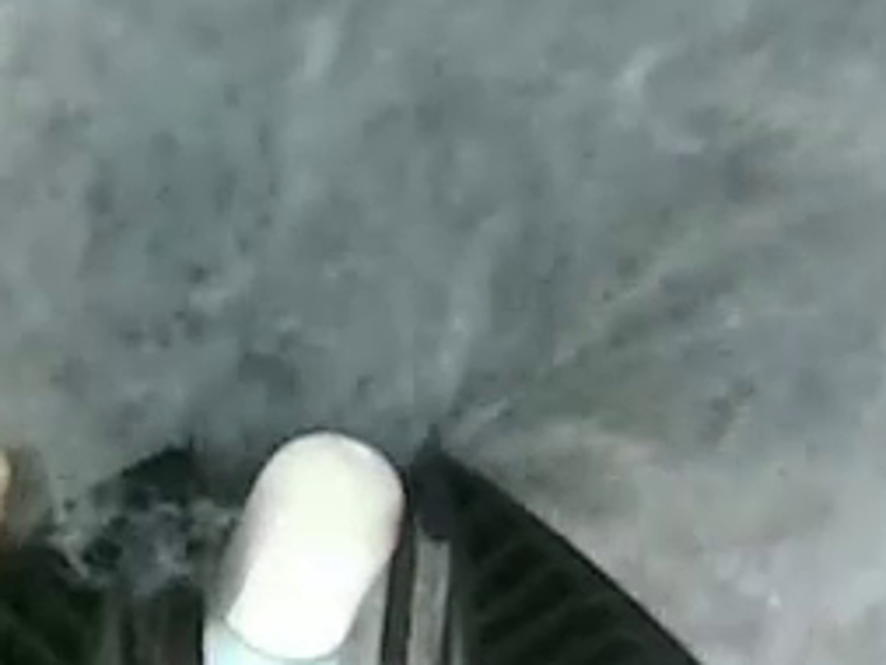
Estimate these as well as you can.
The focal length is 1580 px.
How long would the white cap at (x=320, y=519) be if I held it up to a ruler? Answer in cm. 1.8 cm
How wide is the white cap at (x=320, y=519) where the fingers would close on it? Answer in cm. 1.1 cm
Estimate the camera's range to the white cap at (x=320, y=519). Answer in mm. 119 mm
